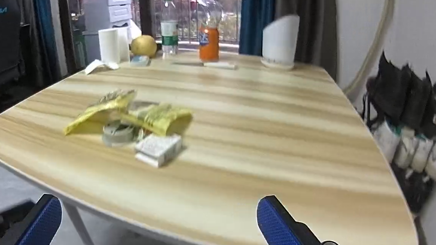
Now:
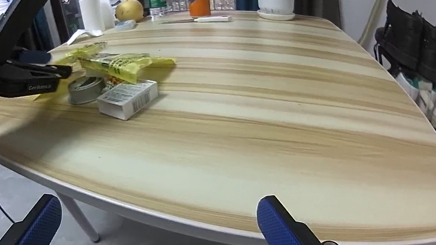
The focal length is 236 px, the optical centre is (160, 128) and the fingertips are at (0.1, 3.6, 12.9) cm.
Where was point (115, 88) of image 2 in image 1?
[148, 140]
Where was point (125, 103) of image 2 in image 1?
[158, 154]
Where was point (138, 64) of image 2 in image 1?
[167, 120]
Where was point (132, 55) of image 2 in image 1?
[158, 107]
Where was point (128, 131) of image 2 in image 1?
[161, 178]
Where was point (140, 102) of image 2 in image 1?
[169, 154]
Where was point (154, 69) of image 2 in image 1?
[176, 121]
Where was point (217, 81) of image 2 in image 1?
[227, 137]
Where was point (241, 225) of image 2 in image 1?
out of view
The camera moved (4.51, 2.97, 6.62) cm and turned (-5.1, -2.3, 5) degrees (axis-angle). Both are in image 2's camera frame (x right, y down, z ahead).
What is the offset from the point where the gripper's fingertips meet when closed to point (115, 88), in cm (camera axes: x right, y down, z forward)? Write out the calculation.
In image 1: (148, 140)
Lens distortion: small
Without the rotation = (148, 140) rotated by (5.1, 2.3, -5) degrees = (158, 120)
Disparity in x = 158 - 115 = 43 px
Pixels from centre = 158 - 160 = -2 px
Depth = (focal length * move right - pixels from centre * move ahead) / disparity = (236 * 4.51 - (-2) * 6.62) / 43 = (1064.36 - (-13.24)) / 43 = 1077.6 / 43 = 25.1 cm
Right of the camera ≈ -4.9 cm
Down from the camera ≈ -4.3 cm
Offset = (right, down, depth) - fingertips = (-4.9, -4.3, 25.1) - (0.1, 3.6, 12.9) = (-5.0, -7.9, 12.2) cm
Would the fingertips close on that exact spot? no
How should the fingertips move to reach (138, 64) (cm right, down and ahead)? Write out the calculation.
In image 1: (167, 120)
Lens distortion: small
Without the rotation = (167, 120) rotated by (5.1, 2.3, -5) degrees = (175, 98)
Disparity in x = 175 - 138 = 37 px
Pixels from centre = 175 - 160 = 15 px
Depth = (focal length * move right - pixels from centre * move ahead) / disparity = (236 * 4.51 - 15 * 6.62) / 37 = (1064.36 - 99.3) / 37 = 965.06 / 37 = 26.1 cm
Right of the camera ≈ -2.5 cm
Down from the camera ≈ -7.2 cm
Offset = (right, down, depth) - fingertips = (-2.5, -7.2, 26.1) - (0.1, 3.6, 12.9) = (-2.6, -10.8, 13.2) cm
Would the fingertips close on that exact spot? no
